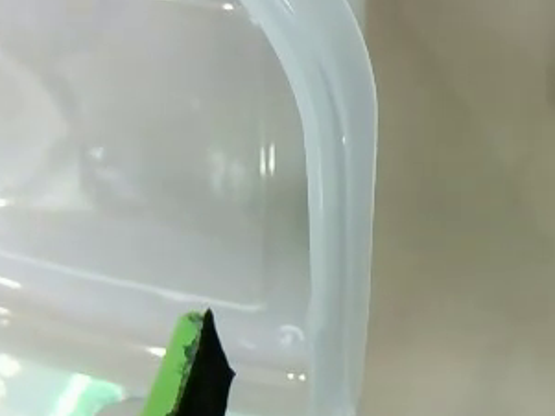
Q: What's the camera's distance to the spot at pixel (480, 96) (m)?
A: 0.172 m
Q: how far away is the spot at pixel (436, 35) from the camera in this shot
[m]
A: 0.168 m
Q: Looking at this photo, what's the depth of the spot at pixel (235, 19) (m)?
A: 0.182 m
